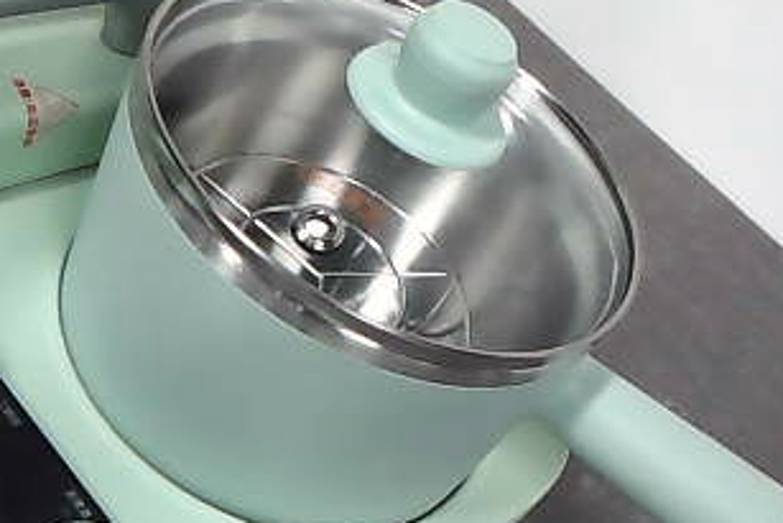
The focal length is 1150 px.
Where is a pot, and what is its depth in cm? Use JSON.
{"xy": [353, 256], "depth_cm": 38.2}
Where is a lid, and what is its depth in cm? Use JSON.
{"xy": [439, 241], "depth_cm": 38.7}
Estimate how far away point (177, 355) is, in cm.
30.7
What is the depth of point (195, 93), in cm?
35.4
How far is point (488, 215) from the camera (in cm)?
37.8
